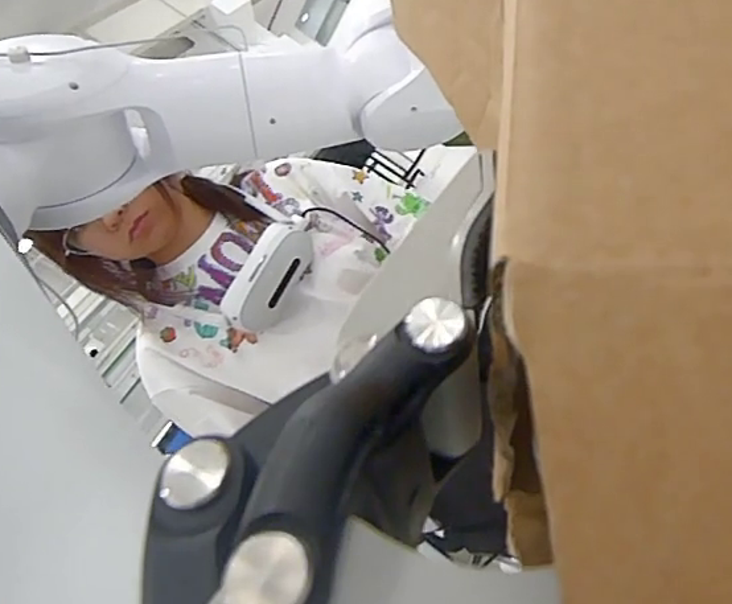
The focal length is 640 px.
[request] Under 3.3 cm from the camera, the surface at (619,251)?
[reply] No
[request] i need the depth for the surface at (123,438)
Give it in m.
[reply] 0.467 m
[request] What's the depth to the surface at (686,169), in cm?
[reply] 7.1 cm
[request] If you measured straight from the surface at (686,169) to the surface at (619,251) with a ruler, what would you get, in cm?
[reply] 1.7 cm
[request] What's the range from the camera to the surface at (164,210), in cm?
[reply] 95.1 cm
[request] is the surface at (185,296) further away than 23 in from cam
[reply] Yes
